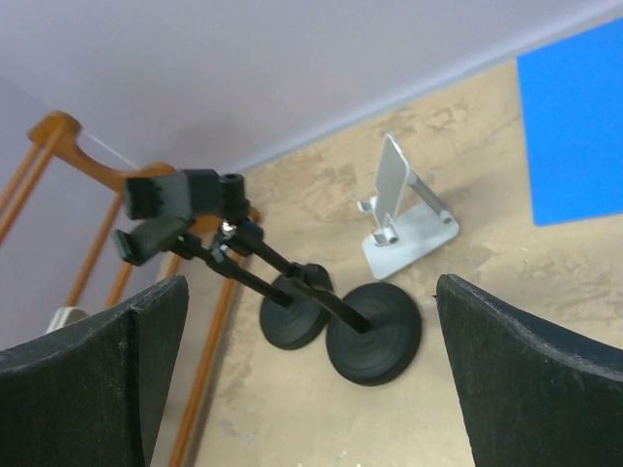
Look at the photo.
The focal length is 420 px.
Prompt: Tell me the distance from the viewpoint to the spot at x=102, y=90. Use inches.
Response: 27.4 in

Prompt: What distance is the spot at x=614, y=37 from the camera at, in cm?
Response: 42.9 cm

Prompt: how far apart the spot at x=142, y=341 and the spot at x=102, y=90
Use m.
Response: 0.707 m

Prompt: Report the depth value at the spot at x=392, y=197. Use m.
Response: 0.409 m

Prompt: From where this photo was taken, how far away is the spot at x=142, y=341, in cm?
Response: 11.0 cm

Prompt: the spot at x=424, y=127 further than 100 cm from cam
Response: No

